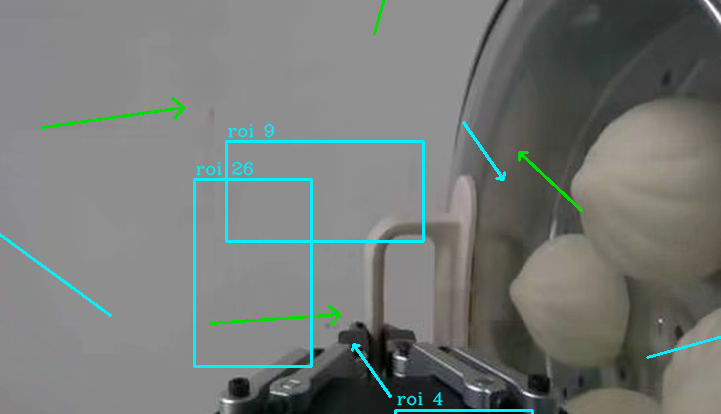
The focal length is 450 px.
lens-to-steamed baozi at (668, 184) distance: 18.6 cm
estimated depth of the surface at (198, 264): 49.1 cm
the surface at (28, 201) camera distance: 48.8 cm
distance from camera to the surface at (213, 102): 48.7 cm
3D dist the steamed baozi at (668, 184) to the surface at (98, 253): 51.8 cm
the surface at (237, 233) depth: 49.1 cm
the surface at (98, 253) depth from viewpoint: 48.9 cm
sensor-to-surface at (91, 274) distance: 49.0 cm
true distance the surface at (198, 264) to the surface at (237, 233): 5.6 cm
